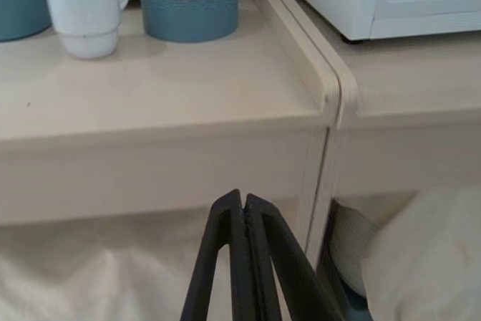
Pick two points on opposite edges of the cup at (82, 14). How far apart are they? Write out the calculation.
Physical span ≈ 7.5 cm
Opposite edges: (52, 19), (122, 9)
Apparent span = sqrt((122 - 52)^2 + (19 - 9)^2) = 71 px
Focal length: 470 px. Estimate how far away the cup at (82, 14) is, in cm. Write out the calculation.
Distance = focal length * physical span / apparent span = 470 * 7.5 / 71 = 49.6 cm
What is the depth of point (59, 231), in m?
0.71
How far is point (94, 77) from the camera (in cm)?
47.8
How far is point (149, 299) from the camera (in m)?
0.70
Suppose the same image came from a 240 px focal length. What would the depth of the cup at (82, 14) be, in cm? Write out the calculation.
Distance = focal length * physical span / apparent span = 240 * 7.5 / 71 = 25.4 cm
